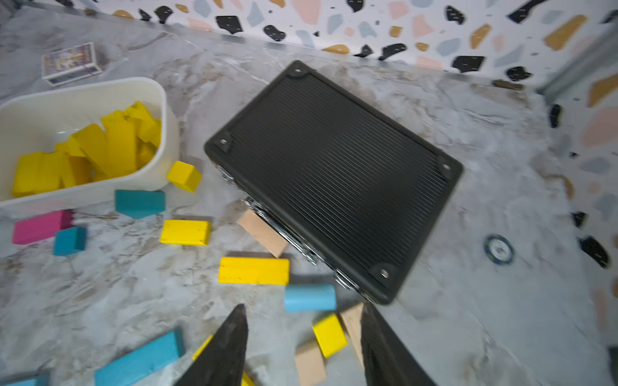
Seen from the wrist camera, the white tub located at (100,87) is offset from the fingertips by 31 cm to the left.
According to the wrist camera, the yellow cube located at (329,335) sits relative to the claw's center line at 15 cm down.
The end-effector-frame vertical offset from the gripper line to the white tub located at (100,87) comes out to 7 cm up.
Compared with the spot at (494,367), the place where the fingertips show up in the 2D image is higher.
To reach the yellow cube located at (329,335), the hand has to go right.
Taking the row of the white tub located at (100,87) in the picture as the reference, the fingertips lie below it.
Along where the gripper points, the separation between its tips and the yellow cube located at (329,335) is 9 cm.
